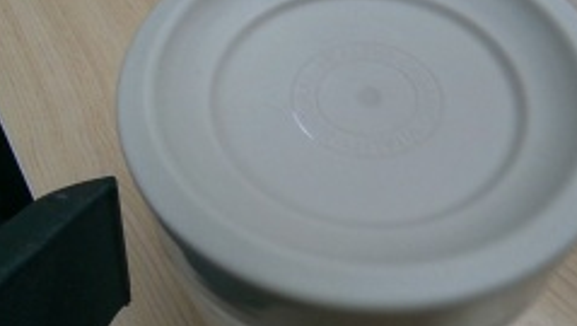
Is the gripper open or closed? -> Can't tell from this view
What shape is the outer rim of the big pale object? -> Its outer rim is round.
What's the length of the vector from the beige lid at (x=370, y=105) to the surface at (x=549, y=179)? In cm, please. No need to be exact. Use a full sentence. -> distance from the beige lid at (x=370, y=105) to the surface at (x=549, y=179) is roughly 4 cm
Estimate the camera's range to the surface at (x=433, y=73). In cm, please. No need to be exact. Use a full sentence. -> As far as I can tell, the surface at (x=433, y=73) is 11 cm from the camera.
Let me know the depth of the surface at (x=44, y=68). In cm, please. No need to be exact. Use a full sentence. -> Measured from the camera, the surface at (x=44, y=68) is 21 cm away.
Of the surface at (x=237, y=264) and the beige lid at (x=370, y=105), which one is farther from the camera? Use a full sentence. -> From the camera's viewpoint, the farther of the beige lid at (x=370, y=105) and the surface at (x=237, y=264) is the beige lid at (x=370, y=105).
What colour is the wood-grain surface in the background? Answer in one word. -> Tan
